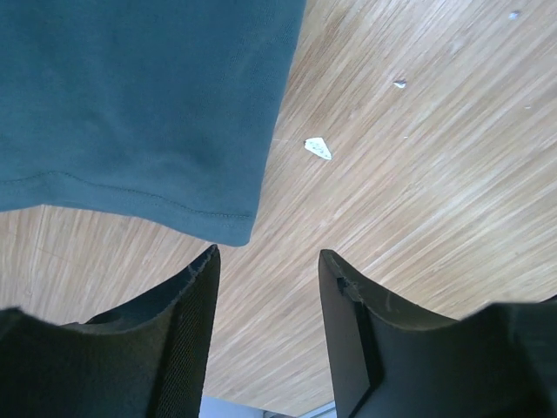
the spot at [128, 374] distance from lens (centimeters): 5.5
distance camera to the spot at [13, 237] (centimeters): 21.9
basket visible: no
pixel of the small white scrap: [319, 148]
